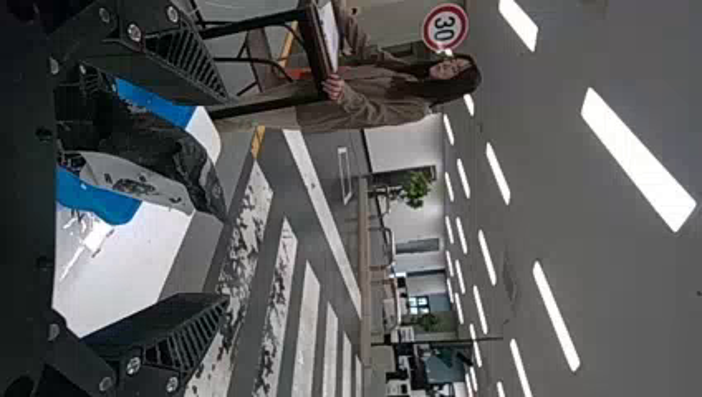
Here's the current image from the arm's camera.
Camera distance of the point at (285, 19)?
1.23 m
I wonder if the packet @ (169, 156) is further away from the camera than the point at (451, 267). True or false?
False
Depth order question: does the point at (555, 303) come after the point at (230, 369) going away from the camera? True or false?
True
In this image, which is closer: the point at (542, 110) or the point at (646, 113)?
The point at (646, 113)
